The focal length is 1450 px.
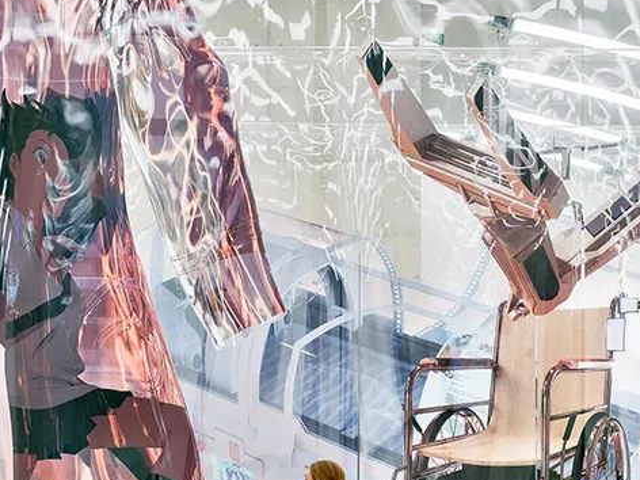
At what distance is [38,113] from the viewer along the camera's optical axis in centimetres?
492

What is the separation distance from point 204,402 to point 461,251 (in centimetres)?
126

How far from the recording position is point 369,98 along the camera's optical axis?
551 cm

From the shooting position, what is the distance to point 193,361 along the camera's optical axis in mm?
5066

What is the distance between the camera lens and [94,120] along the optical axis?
4951 mm

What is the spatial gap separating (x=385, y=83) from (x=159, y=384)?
1.44m

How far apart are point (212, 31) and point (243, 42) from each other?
11 cm

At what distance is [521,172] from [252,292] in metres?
1.19

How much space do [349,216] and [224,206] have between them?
2.44 ft

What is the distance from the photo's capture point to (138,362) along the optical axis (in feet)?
16.2

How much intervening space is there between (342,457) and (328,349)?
474 millimetres

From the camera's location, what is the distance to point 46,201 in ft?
16.1

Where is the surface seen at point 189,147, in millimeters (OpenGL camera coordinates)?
(-442, 315, -5028)

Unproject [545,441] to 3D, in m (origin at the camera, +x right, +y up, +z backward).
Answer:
(0.89, -0.79, -5.67)

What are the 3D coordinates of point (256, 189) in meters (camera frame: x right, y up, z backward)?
(-0.22, 0.18, -5.26)

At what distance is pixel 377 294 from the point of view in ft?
18.3

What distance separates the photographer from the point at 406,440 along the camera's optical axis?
5.66m

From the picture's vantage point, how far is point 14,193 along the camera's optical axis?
16.1 ft
